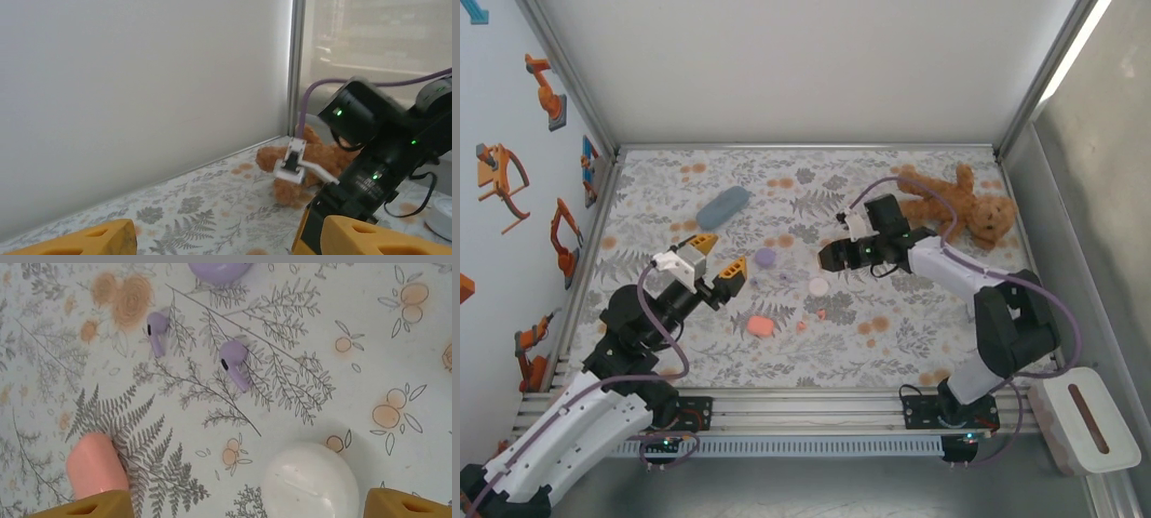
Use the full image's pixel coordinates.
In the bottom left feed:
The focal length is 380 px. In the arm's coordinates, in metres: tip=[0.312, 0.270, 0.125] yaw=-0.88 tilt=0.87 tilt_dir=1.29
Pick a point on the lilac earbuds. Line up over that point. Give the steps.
Lilac earbuds: pixel (234, 363)
Where the gripper would land: (375, 482)
Gap right in the image ≈ -0.077 m
Gap up in the image ≈ 0.067 m
Image right, in the arm's axes = (cos(yaw), sin(yaw)) = (cos(-0.88), sin(-0.88)) = (0.637, -0.771)
Image up, in the arm's axes = (-sin(yaw), cos(yaw)) = (0.771, 0.637)
Move = gap right · image right + gap up · image up = -0.077 · (0.637, -0.771) + 0.067 · (0.771, 0.637) = (0.003, 0.102) m
Target = tip + move = (0.312, 0.270) + (0.003, 0.102) = (0.315, 0.372) m
Length of the move = √(0.003² + 0.102²) = 0.102 m
Lined up before moving (within 0.02 m)? 0.102 ≥ 0.02, so no
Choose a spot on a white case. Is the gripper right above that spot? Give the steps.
White case: pixel (309, 494)
Where the gripper would land: (375, 482)
Gap right in the image ≈ -0.026 m
Gap up in the image ≈ -0.005 m
Image right, in the arm's axes = (cos(yaw), sin(yaw)) = (cos(-0.88), sin(-0.88)) = (0.637, -0.771)
Image up, in the arm's axes = (-sin(yaw), cos(yaw)) = (0.771, 0.637)
Move = gap right · image right + gap up · image up = -0.026 · (0.637, -0.771) + (-0.005) · (0.771, 0.637) = (-0.020, 0.017) m
Target = tip + move = (0.312, 0.270) + (-0.020, 0.017) = (0.292, 0.287) m
Length of the move = √((-0.020)² + 0.017²) = 0.026 m
Lined up (within 0.02 m)? 0.026 ≥ 0.02, so no
